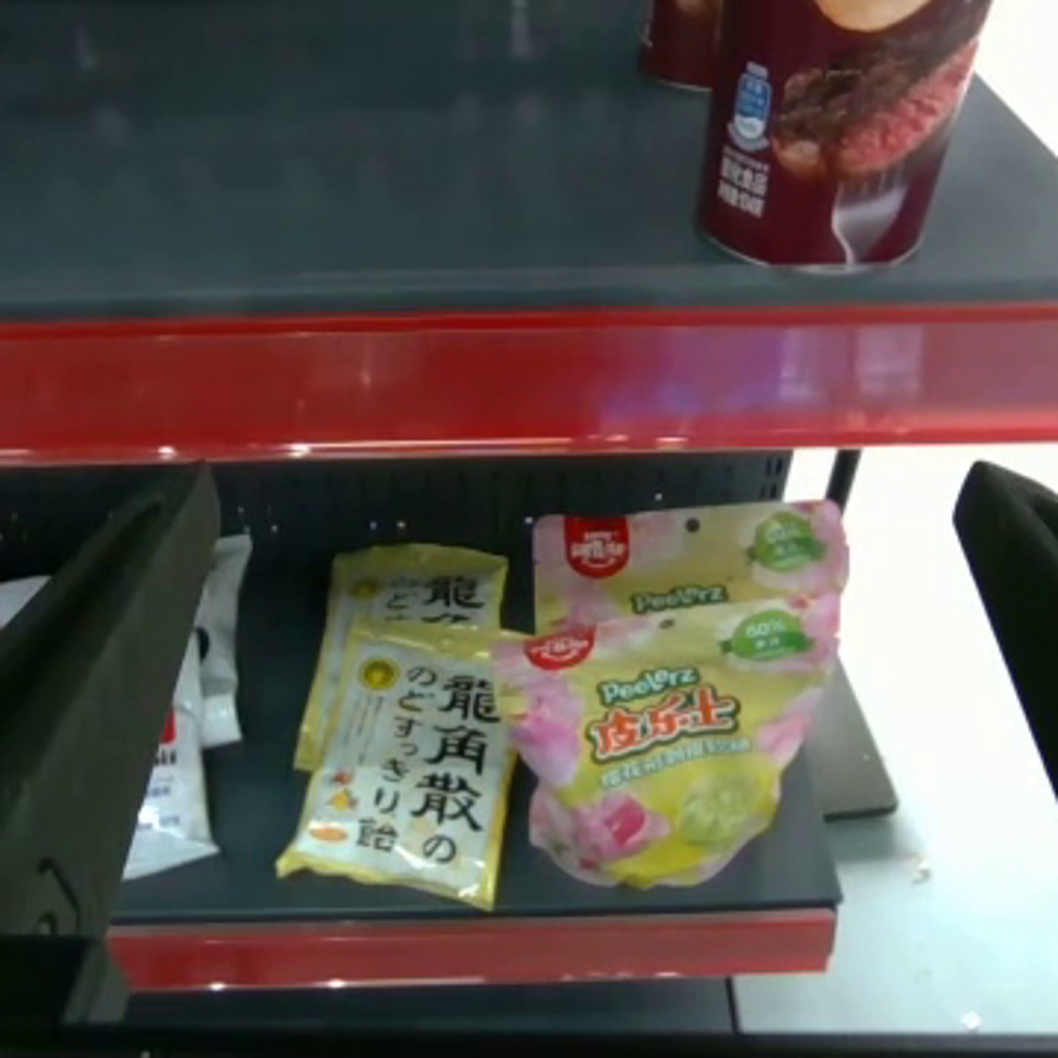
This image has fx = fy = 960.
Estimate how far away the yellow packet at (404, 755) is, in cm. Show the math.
Actual size ≈ 12.1 cm
Endpoints: (330, 743), (510, 774)
Size in the image = √((510 − 330)² + (774 − 743)²) = 183 px
Depth = focal length × actual size / size in the image = 960 × 12.1 / 183 = 63.5 cm
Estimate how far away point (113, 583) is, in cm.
10.3
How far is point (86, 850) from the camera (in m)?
0.088
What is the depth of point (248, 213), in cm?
30.7
